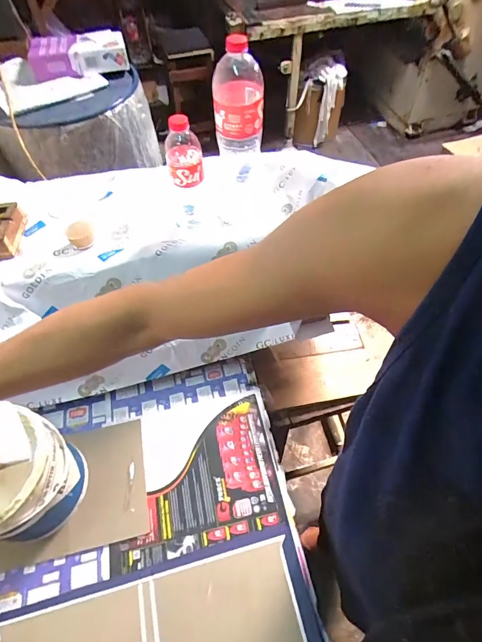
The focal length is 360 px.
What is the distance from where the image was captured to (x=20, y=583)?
1.951 feet

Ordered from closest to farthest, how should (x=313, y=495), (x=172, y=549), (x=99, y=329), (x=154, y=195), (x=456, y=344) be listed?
(x=456, y=344) < (x=99, y=329) < (x=172, y=549) < (x=154, y=195) < (x=313, y=495)

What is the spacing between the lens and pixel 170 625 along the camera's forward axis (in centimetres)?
47.9

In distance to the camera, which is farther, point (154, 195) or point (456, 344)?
point (154, 195)

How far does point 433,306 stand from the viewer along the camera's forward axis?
0.648ft

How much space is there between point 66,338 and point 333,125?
2674 mm

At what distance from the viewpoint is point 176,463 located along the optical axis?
68.9 cm

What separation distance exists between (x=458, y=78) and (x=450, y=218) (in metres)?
2.78

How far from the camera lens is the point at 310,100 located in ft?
7.29

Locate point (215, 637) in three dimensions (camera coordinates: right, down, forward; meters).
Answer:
(-0.034, 0.422, 0.480)

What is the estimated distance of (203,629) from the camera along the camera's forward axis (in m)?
0.48

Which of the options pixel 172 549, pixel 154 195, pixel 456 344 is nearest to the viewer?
pixel 456 344

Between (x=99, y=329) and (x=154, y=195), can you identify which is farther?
(x=154, y=195)

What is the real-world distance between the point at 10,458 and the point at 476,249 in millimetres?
530

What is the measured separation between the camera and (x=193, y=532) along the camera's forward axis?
62.9cm

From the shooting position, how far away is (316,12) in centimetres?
167.7

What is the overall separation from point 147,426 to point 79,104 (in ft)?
3.96

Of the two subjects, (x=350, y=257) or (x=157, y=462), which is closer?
(x=350, y=257)

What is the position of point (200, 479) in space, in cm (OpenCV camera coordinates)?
(-7.5, 29.7, 67.6)

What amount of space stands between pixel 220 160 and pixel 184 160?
207mm

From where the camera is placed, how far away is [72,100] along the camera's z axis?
1.29 m

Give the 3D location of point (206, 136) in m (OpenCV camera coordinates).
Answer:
(-0.245, -1.305, 2.555)

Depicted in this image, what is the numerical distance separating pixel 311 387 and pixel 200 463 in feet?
1.20
